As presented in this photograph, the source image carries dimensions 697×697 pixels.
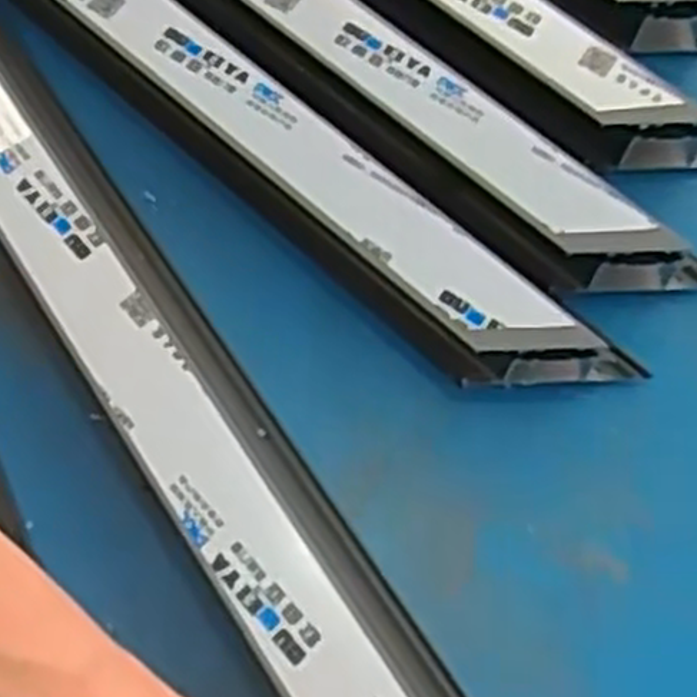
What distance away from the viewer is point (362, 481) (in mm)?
511

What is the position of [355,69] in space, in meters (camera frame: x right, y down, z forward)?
(0.004, -0.139, 0.529)

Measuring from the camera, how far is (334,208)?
49.4 centimetres

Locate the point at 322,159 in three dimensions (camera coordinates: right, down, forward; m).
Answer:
(-0.012, -0.089, 0.504)

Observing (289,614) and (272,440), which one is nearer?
(289,614)

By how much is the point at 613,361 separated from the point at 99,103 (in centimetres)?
29.2

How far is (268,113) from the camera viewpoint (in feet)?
1.691

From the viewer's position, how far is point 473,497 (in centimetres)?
50.4

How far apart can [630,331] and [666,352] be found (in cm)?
2.0

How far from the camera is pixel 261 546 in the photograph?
44.6 cm

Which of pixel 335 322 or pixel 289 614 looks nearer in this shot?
pixel 289 614

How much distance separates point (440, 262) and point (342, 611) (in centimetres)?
15.4

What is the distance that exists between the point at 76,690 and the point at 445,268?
24.3 centimetres

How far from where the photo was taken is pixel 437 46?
0.535 metres

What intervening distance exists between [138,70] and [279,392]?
0.177 m

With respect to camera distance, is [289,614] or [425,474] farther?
[425,474]

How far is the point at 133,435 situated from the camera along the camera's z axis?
0.459 metres

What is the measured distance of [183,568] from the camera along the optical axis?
47.8 cm

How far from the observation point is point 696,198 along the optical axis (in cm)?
56.9

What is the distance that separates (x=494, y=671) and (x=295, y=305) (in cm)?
18.5

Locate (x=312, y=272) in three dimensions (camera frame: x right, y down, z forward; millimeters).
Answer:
(-18, -38, 533)
